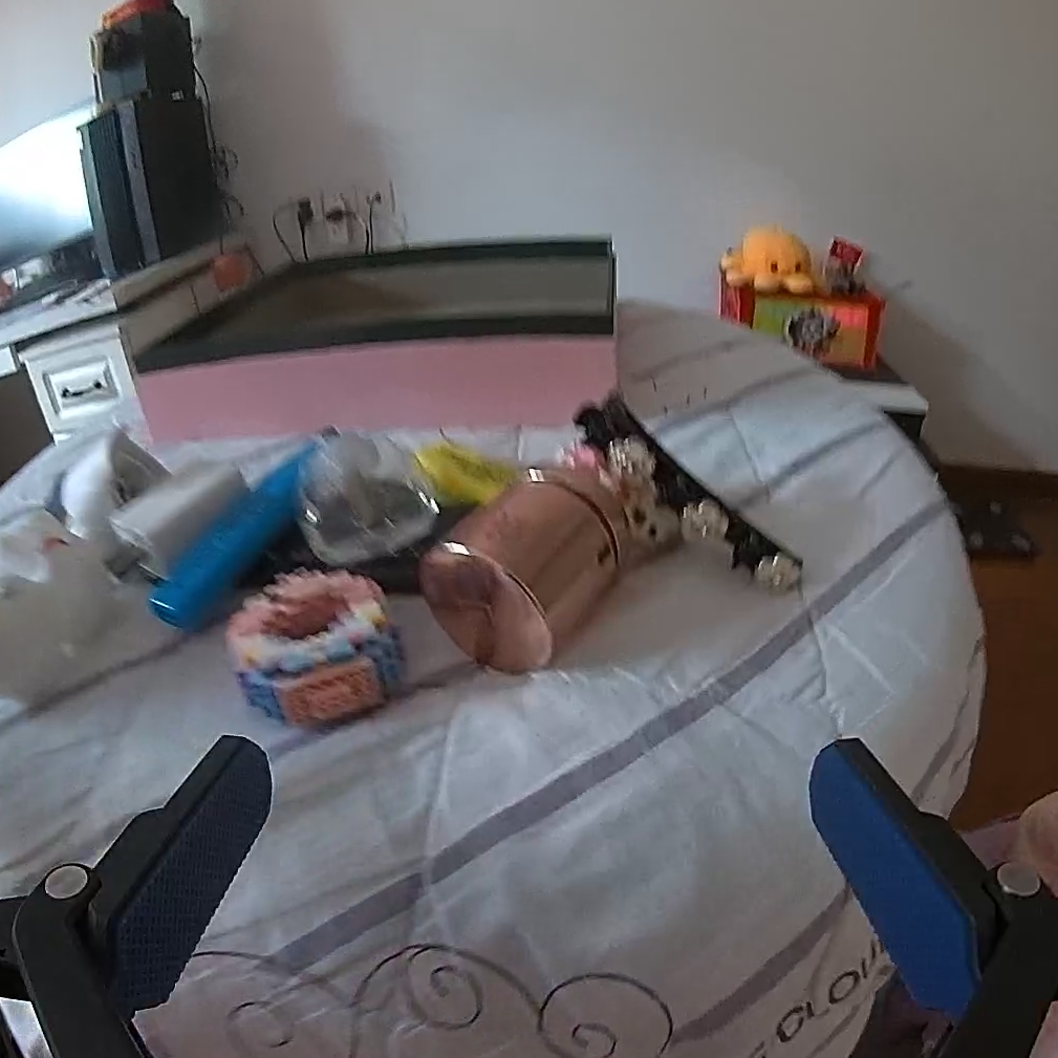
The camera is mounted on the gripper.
Query: Does a 7.9 cm opening suffice to grasp the rose-gold cylinder at pixel (534, 559) across its width? Yes or no?
Result: yes
Query: Figure out the length of the rose-gold cylinder at pixel (534, 559).
Result: 6.7 cm
Query: What's the range from the camera to the rose-gold cylinder at pixel (534, 559)?
Result: 17.8 cm
